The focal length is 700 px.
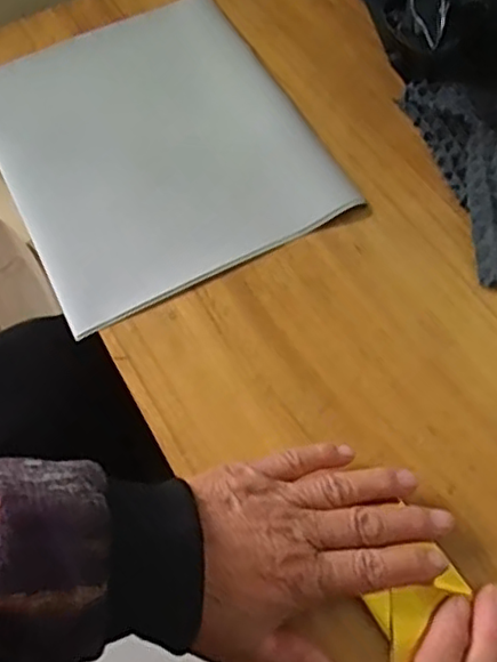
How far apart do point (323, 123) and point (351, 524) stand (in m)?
0.287

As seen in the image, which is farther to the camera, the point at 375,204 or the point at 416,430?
the point at 375,204

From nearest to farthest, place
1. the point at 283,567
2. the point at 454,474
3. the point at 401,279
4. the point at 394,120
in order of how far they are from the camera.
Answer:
the point at 283,567
the point at 454,474
the point at 401,279
the point at 394,120

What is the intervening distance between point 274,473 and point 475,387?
0.440 feet

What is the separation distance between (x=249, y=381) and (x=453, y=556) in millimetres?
141

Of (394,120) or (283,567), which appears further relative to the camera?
(394,120)

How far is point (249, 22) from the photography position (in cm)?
55.7

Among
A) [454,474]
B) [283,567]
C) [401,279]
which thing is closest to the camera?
[283,567]

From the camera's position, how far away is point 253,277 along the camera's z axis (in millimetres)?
450

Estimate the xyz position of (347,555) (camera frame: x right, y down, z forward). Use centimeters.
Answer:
(4.8, 10.7, 35.4)

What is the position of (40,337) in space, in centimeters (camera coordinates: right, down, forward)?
(-13.6, 0.3, 45.6)

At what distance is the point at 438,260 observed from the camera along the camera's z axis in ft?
1.483

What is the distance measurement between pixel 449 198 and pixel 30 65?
33.2 centimetres

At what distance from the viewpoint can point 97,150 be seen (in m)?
0.504

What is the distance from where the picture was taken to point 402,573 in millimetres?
356

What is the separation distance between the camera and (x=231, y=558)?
332 mm

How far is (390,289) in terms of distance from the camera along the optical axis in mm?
446

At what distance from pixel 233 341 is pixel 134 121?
0.653 feet

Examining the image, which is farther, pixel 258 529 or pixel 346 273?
pixel 346 273

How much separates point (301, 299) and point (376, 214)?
8.3 cm

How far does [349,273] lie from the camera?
1.484 ft

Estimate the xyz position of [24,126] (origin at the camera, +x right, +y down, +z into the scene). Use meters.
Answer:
(-0.166, -0.152, 0.499)

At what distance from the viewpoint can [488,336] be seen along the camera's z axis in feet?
1.416
